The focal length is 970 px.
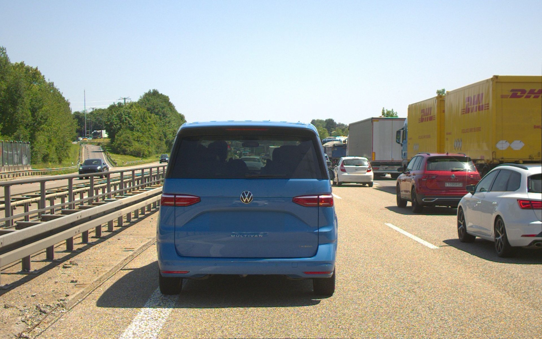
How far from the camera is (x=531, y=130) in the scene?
30.3m

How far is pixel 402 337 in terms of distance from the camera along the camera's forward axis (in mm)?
8221

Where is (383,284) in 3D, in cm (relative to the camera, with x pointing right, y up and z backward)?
(138, -141, -1162)

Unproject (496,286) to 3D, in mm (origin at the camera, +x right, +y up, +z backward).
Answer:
(2712, -1427, -11529)

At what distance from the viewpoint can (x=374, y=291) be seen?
11.1 m

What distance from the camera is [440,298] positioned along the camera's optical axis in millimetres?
10408

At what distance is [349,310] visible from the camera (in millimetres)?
9537

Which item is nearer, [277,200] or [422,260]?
[277,200]

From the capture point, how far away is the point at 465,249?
16329 mm

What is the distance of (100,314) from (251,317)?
57.8 inches

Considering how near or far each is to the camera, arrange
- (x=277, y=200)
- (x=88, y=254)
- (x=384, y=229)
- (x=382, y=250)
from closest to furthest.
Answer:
(x=277, y=200)
(x=88, y=254)
(x=382, y=250)
(x=384, y=229)

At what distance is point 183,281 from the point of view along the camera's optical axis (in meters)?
9.64

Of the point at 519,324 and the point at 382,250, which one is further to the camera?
the point at 382,250

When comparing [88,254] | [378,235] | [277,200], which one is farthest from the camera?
[378,235]

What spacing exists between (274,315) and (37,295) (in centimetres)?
246

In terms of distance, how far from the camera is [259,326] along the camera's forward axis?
28.4ft

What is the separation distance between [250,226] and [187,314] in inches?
42.2

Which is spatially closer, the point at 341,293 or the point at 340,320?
the point at 340,320

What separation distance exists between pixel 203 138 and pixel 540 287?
4680mm

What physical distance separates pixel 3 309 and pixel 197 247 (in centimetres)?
194

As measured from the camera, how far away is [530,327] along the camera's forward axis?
865 cm

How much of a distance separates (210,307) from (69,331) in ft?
6.05

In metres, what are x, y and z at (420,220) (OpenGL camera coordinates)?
(3.67, -1.31, -23.50)
